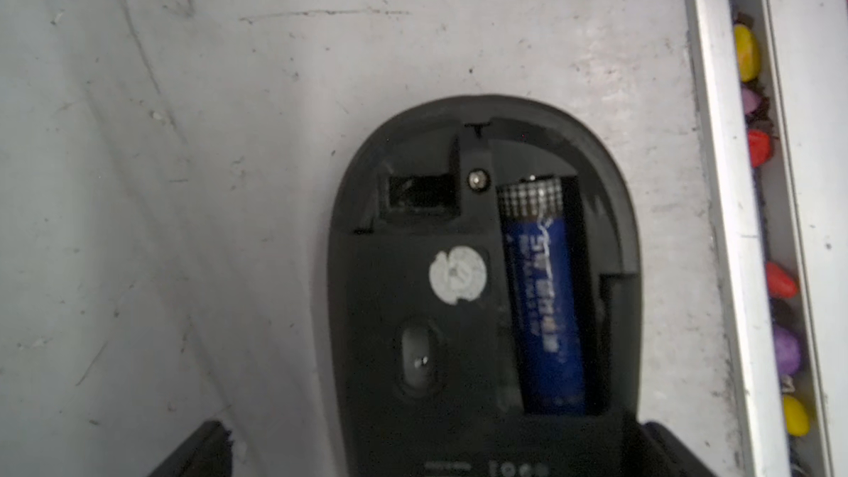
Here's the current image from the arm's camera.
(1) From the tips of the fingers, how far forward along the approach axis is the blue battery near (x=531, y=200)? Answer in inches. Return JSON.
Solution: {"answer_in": 0.8}
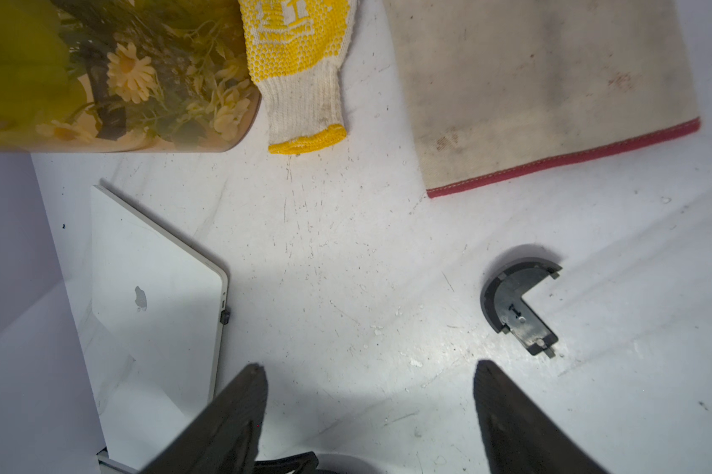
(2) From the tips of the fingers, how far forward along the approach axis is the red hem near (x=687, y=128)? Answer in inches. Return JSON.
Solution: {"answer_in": 2.8}
